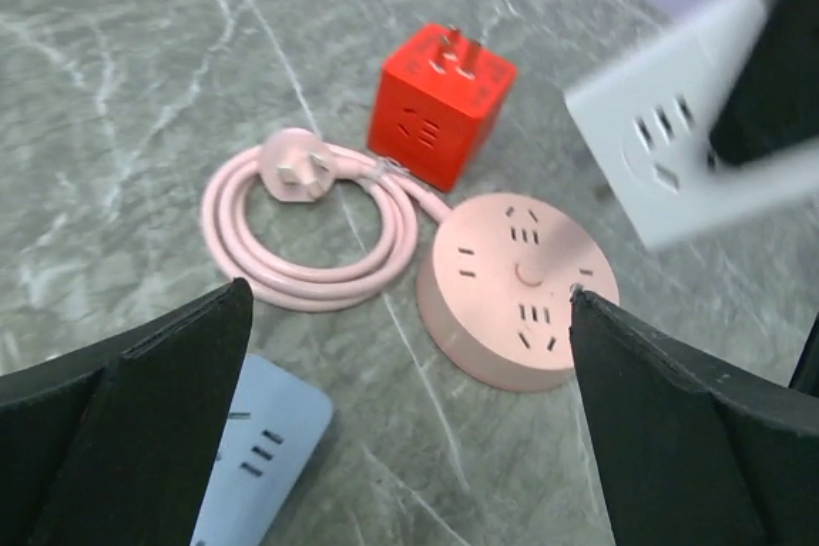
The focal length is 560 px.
How wide should I open the fingers to get around the plug at (298,171) in metres? A rough figure will do. Number only. 0.04
